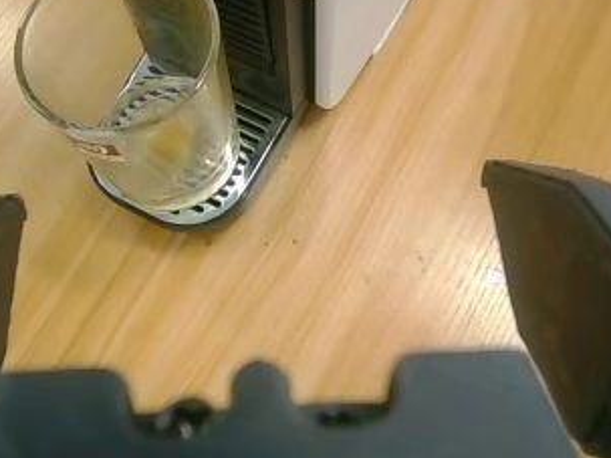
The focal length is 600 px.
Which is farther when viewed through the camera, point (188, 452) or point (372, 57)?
point (372, 57)

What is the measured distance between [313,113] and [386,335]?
11.9 cm

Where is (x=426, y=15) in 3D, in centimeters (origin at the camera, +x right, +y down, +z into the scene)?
(6.5, -11.5, 33.2)

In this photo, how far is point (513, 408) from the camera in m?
0.056

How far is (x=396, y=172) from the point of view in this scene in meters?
0.302

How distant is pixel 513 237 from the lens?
0.111 metres

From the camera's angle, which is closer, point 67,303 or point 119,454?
point 119,454

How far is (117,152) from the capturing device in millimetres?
208

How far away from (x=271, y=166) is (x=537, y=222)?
0.645 ft

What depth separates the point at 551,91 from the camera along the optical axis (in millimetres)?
315

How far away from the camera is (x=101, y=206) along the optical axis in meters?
0.298

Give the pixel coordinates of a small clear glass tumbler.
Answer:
[128, 91]

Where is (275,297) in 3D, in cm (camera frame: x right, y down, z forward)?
(-1.4, 3.3, 28.2)

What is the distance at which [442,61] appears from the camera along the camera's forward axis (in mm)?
322

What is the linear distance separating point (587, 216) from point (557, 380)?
26 millimetres

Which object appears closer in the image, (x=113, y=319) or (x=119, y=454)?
(x=119, y=454)

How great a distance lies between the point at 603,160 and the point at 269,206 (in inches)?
6.43

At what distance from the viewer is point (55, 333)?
10.93 inches
